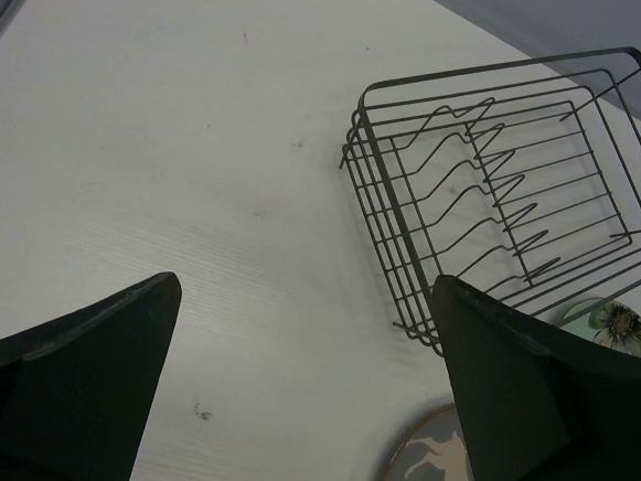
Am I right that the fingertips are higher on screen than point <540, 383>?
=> Yes.
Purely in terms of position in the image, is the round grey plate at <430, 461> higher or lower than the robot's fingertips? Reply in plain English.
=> In the image, the round grey plate at <430, 461> appears lower than the robot's fingertips.
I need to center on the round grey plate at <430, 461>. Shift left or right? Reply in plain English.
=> Should be right.
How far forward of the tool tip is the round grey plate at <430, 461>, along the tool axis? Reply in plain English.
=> 1.0 centimeters.
